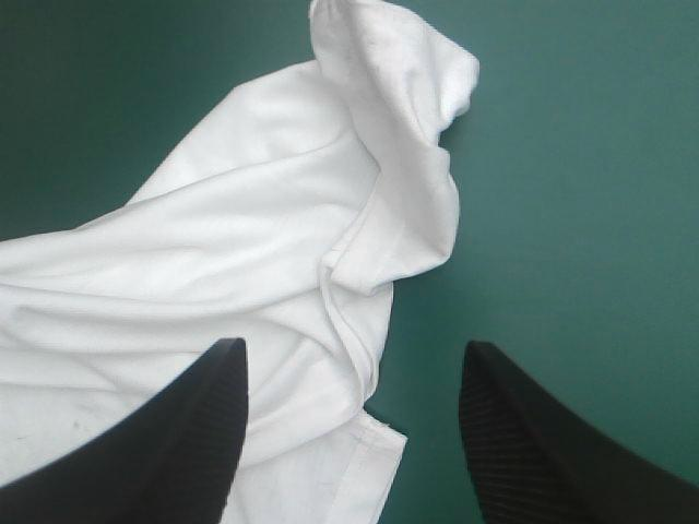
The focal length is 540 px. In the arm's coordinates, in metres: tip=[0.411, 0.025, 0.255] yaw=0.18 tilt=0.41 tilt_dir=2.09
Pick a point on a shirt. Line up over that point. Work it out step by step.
Shirt: at (251, 240)
Going straight down, the gripper lands at: (395, 304)
Offset right in the picture: about -0.081 m
Offset up in the picture: about 0.034 m
Picture right, in the arm's axes = (cos(yaw), sin(yaw)) = (cos(0.18), sin(0.18)) = (0.984, 0.179)
Picture up, in the arm's axes = (-sin(yaw), cos(yaw)) = (-0.179, 0.984)
Move = offset right * picture right + offset up * picture up = -0.081 * (0.984, 0.179) + 0.034 * (-0.179, 0.984) = (-0.086, 0.019) m
New position = tip + move = (0.411, 0.025) + (-0.086, 0.019) = (0.325, 0.044) m
Length of the move = sqrt((-0.086)^2 + 0.019^2) = 0.088 m
Lined up already (within 0.02 m)? 0.088 >= 0.02, so no
